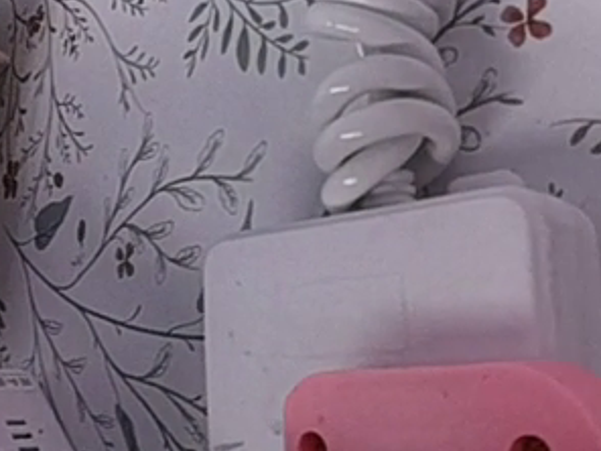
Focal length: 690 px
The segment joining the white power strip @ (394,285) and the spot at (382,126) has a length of 0.029 meters.
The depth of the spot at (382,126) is 0.124 meters.
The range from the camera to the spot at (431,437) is 0.088 meters.
